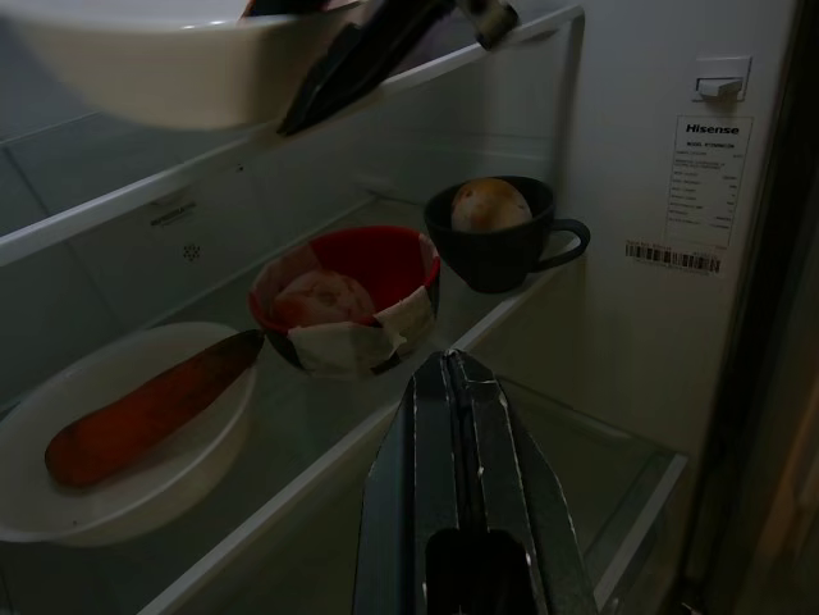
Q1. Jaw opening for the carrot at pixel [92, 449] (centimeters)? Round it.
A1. 3cm

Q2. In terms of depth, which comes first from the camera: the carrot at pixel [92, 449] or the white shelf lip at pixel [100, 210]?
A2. The white shelf lip

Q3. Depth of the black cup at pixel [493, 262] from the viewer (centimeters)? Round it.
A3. 36cm

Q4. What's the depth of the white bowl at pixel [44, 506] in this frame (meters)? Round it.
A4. 0.26m

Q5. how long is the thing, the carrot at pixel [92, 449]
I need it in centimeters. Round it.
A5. 13cm

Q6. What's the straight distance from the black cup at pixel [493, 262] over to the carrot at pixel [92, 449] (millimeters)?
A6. 270mm

